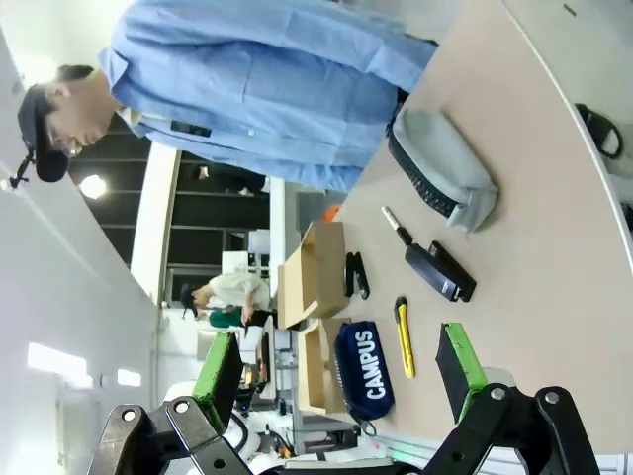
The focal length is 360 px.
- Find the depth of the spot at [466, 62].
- 0.450 m.
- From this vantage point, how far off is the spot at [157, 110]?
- 0.712 m.
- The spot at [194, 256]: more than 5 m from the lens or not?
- Yes.
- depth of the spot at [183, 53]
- 0.594 m.
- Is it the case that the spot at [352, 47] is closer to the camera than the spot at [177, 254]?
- Yes.
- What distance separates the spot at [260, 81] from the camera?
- 0.648 m.
